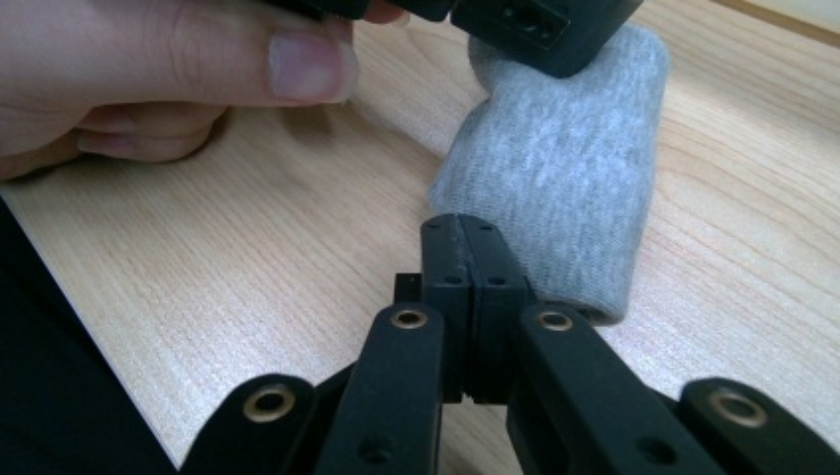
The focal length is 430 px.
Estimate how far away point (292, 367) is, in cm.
10.5
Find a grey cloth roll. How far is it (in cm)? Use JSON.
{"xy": [561, 187], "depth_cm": 9.4}
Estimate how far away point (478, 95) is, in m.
0.14
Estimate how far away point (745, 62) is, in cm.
13.9
